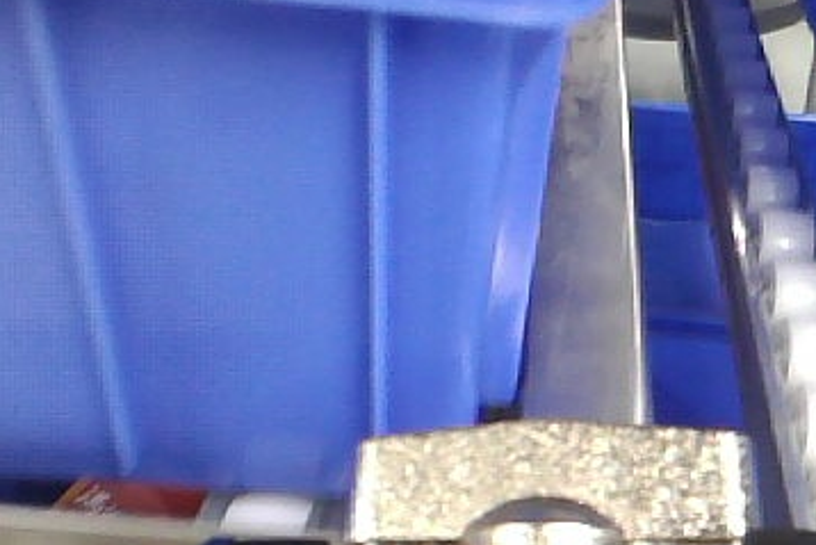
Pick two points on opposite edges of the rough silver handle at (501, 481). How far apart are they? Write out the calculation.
True size ≈ 3.6 cm
Edge pixels: (357, 477), (747, 490)
Size in pixels = √((747 − 357)² + (490 − 477)²) = 390 px
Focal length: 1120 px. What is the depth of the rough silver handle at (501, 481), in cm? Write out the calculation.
Depth = focal length × true size / size in pixels = 1120 × 3.6 / 390 = 10.3 cm
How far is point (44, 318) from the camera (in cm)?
26.3
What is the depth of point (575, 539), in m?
0.11
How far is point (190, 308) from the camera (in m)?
0.26
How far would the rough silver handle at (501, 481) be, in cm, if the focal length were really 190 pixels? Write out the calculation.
Depth = focal length × true size / size in pixels = 190 × 3.6 / 390 = 1.8 cm
